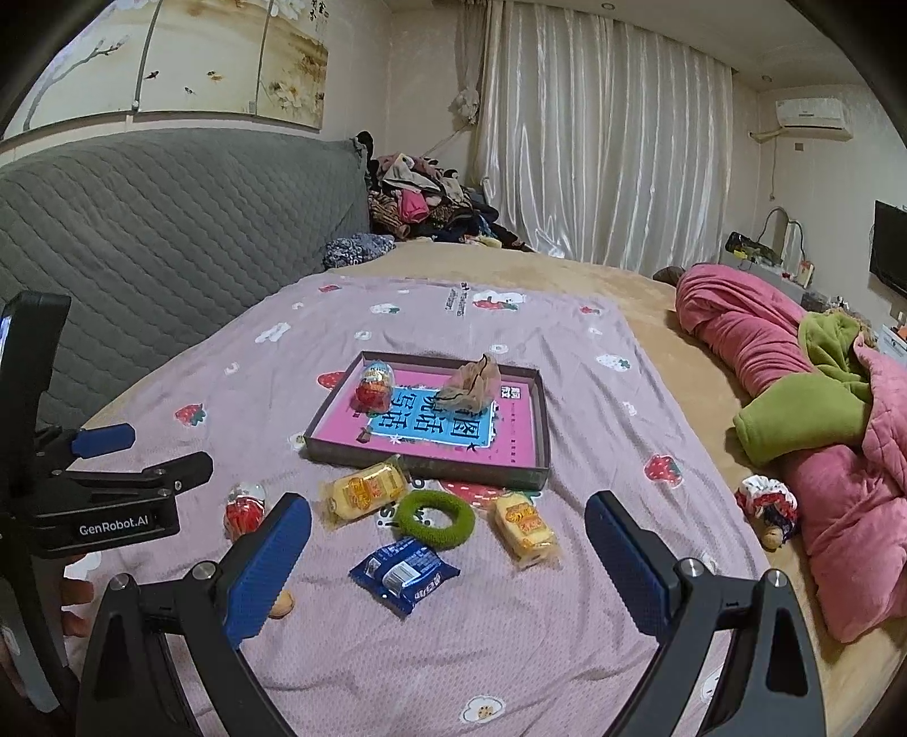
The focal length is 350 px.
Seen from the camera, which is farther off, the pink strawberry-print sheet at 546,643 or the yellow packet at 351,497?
The yellow packet
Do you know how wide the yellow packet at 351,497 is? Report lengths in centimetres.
4.6 centimeters
